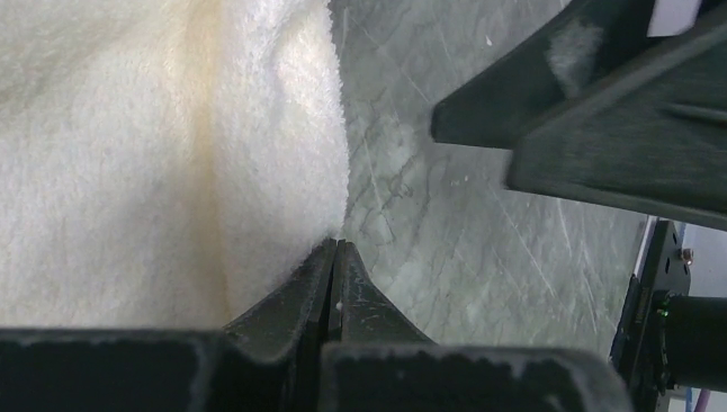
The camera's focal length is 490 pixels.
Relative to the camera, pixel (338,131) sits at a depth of 13.8 centimetres.
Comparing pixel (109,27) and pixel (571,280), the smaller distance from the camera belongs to pixel (109,27).
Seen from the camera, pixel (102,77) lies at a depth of 10.7 centimetres.
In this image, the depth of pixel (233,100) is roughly 12.0 centimetres.
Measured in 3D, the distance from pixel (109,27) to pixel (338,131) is 6.2 centimetres.
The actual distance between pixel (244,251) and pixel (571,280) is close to 22.3 centimetres.
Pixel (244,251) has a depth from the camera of 12.6 centimetres.
